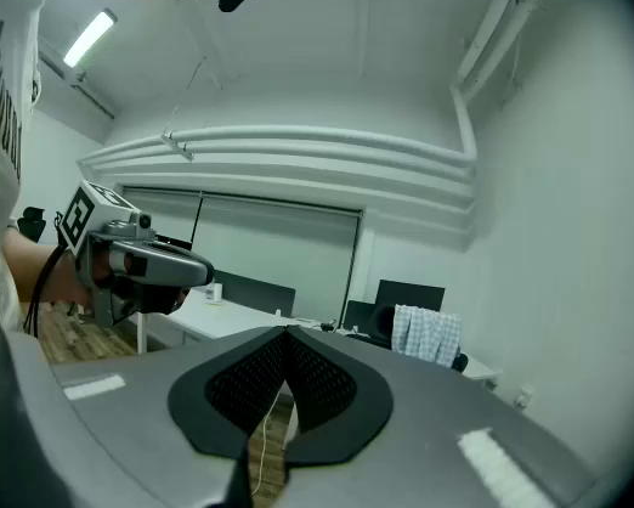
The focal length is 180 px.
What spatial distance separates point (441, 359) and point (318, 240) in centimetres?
131.8

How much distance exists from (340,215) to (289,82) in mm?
1500

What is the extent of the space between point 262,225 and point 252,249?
0.261 meters

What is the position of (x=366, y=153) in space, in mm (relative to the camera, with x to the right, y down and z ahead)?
(343, -659, 1122)

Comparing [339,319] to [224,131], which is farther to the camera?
[339,319]

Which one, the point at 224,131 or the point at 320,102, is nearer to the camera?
the point at 224,131

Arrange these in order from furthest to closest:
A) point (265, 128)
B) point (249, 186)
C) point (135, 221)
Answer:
point (249, 186), point (265, 128), point (135, 221)

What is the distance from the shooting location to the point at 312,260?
166.7cm

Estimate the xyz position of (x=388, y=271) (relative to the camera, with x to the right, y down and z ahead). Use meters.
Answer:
(0.576, 0.145, 1.471)

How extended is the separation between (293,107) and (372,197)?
1.124 metres

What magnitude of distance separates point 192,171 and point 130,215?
6.531 feet

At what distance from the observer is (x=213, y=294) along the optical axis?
53.43 inches

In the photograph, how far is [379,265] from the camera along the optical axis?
58.10 inches

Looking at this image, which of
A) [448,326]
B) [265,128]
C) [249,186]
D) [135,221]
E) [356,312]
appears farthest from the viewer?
[249,186]

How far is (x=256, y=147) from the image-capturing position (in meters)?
1.159

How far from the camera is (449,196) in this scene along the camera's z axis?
1401mm

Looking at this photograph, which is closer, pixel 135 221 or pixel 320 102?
pixel 135 221

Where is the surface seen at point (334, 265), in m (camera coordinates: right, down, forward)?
(0.158, 0.104, 1.656)

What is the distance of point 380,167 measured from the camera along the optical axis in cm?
137.9

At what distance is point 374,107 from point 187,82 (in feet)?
7.654

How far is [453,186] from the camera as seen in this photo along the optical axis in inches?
53.27

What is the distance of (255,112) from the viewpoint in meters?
1.432

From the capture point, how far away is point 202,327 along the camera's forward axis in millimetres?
882
